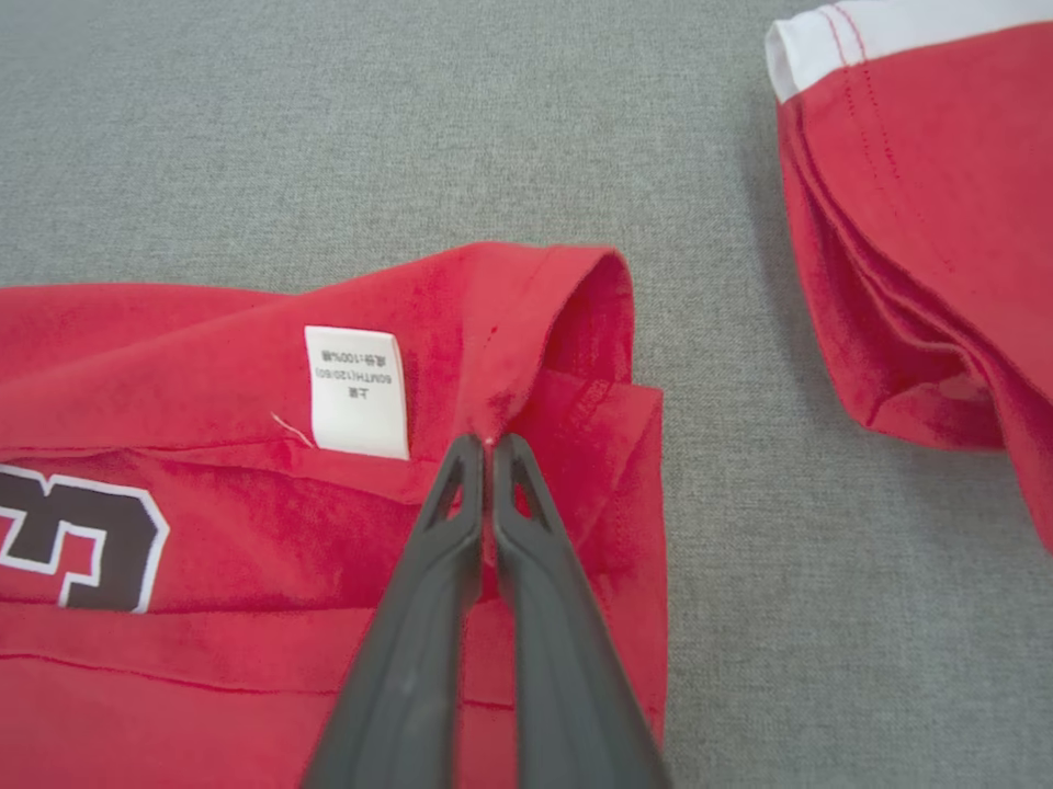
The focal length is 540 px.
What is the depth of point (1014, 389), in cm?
10.0
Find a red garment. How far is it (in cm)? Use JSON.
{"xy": [115, 387], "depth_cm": 15.2}
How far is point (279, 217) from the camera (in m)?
0.188
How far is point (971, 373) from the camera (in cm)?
10.3
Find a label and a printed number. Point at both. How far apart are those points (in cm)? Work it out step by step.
Label: pixel (354, 357), depth ≈ 14.1 cm
Printed number: pixel (56, 505), depth ≈ 15.6 cm
Offset across the image ≈ 10.3 cm
Depth offset = 15.6 - 14.1 = 1.5 cm
Total distance = sqrt(offset across the image^2 + depth offset^2) = sqrt(10.3^2 + 1.5^2) = 10.4 cm
